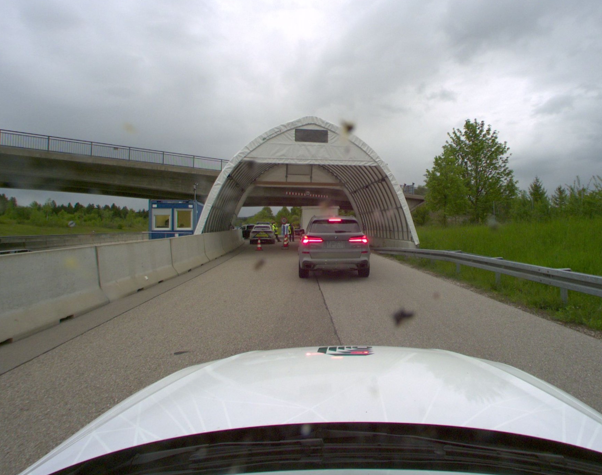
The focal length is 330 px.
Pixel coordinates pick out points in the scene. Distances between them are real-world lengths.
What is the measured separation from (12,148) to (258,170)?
19.0 meters

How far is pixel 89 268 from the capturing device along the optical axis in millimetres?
6941

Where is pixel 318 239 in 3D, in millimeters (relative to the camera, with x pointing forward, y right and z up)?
(8741, 491, -41)

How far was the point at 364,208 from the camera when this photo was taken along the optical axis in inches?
973

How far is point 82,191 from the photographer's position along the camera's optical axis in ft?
124

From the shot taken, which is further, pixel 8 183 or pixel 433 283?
pixel 8 183

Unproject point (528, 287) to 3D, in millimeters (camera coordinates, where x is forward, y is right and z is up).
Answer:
(6974, 5101, -1103)

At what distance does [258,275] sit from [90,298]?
4187 mm

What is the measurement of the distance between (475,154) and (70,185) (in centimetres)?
3701

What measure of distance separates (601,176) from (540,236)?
25.8ft

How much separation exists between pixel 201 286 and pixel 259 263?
4531mm

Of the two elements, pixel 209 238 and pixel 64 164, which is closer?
pixel 209 238

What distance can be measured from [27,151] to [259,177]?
16014 mm

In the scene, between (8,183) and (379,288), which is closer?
(379,288)

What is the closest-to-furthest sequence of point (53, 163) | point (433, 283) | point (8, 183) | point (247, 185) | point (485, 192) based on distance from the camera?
1. point (433, 283)
2. point (247, 185)
3. point (53, 163)
4. point (485, 192)
5. point (8, 183)

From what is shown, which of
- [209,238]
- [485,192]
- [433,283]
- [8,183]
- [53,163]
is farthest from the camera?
[8,183]

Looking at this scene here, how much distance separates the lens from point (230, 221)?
25496 millimetres

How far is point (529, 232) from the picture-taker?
33.6 ft

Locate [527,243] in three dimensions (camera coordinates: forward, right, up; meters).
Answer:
(9.90, 7.26, -0.19)

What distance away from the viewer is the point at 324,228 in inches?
344

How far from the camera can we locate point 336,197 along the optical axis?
41809mm

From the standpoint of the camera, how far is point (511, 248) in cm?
995

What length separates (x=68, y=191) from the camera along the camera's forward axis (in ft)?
122
